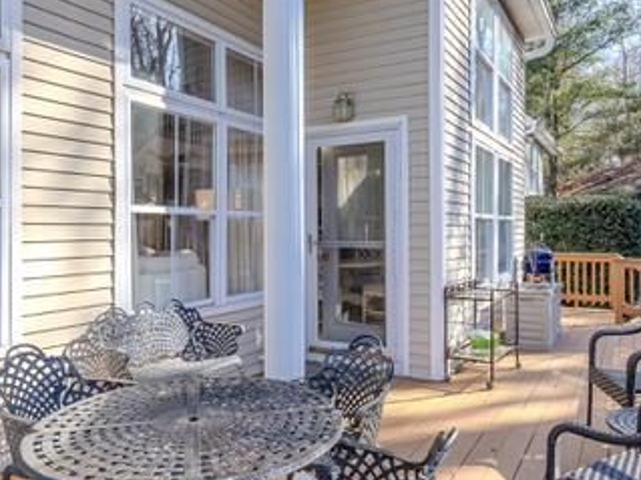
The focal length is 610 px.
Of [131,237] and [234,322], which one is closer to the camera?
[131,237]

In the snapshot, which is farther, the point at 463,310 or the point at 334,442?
the point at 463,310

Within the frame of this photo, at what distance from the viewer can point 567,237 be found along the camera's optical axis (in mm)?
10914

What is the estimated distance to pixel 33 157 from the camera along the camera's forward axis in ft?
11.3

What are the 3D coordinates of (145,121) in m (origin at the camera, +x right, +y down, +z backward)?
(-1.20, -0.82, -4.18)

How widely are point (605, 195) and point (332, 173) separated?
7.38 metres

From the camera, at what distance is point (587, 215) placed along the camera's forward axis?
10.7m

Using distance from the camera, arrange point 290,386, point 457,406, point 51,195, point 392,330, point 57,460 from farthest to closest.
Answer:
point 392,330 → point 457,406 → point 51,195 → point 290,386 → point 57,460

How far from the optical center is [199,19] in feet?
15.0

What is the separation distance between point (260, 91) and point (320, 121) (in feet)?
1.98

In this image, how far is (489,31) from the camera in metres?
6.72

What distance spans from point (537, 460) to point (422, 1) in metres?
3.61

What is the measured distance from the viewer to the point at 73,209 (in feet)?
12.1

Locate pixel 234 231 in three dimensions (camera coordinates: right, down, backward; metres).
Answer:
(-0.70, -0.07, -4.97)

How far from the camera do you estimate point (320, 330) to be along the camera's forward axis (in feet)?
18.6

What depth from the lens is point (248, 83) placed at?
17.0 ft

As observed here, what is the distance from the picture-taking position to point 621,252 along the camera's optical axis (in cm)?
1049

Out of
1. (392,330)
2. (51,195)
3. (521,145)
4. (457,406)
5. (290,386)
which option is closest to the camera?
(290,386)

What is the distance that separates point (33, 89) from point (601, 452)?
384 cm

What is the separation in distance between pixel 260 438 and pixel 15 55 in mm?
2660

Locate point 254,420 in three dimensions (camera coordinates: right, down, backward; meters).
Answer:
(-0.21, 0.57, -1.95)

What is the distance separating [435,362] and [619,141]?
42.0 ft
